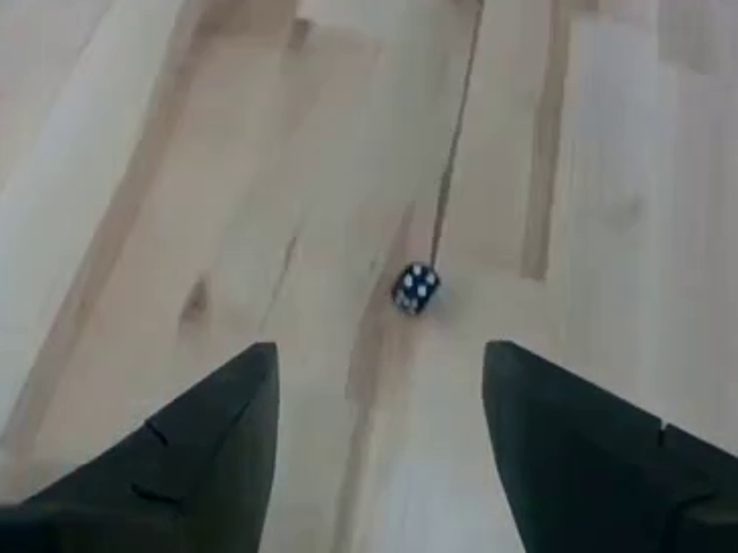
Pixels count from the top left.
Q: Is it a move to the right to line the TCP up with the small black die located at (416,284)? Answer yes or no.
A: yes
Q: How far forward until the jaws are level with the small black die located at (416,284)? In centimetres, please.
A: Estimated 13.2cm.
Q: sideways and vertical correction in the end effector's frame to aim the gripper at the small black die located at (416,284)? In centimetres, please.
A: You'd move 2.3cm to the right and 4.1cm down.
